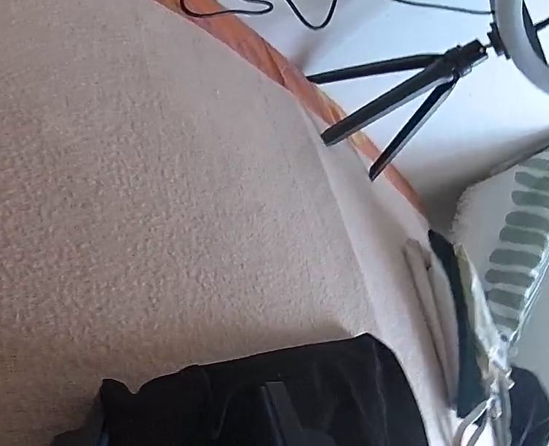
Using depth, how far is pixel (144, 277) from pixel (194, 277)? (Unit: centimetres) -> 3
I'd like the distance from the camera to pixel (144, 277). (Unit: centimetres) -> 15
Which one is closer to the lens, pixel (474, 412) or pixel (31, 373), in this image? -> pixel (31, 373)
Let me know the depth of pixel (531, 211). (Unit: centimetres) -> 85
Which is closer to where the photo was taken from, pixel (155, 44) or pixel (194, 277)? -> pixel (194, 277)
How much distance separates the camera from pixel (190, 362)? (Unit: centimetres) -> 15
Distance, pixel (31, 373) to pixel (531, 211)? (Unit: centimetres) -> 98
